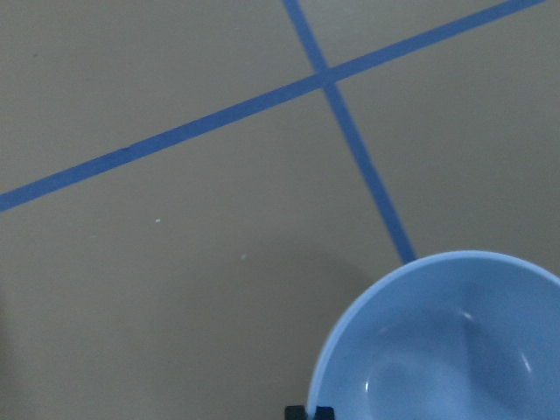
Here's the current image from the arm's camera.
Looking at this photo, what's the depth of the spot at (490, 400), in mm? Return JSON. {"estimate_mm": 200}
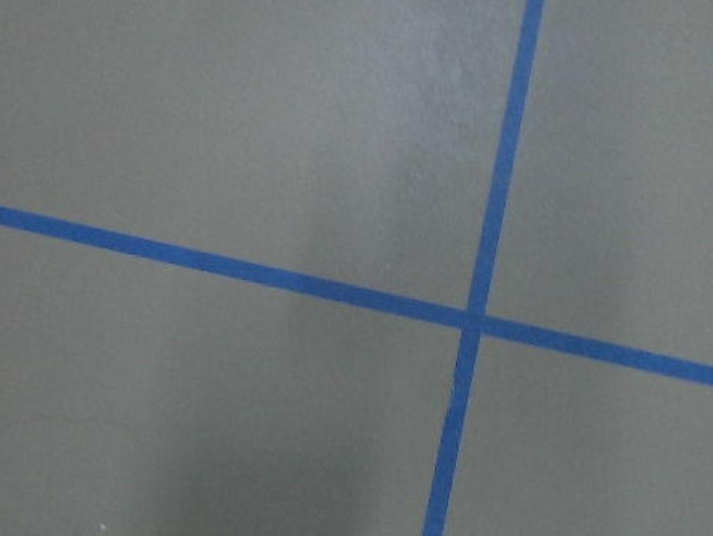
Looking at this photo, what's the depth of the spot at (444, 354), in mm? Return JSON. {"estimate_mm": 361}
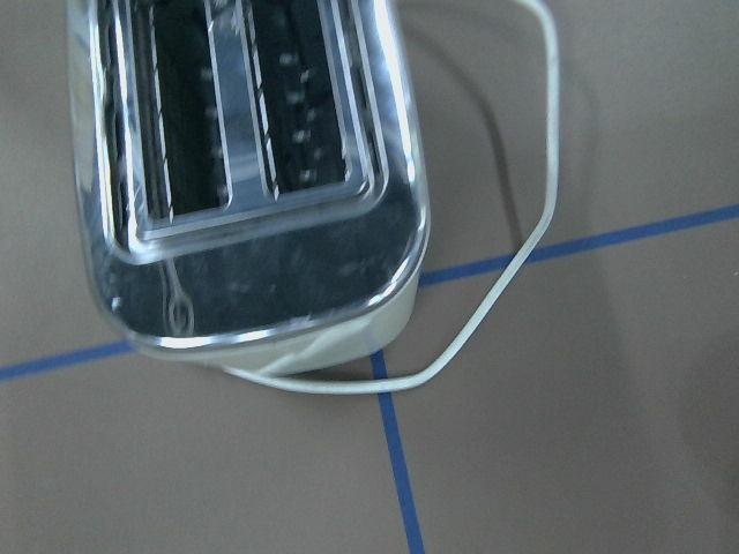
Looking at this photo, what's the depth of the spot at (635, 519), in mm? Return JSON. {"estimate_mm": 363}
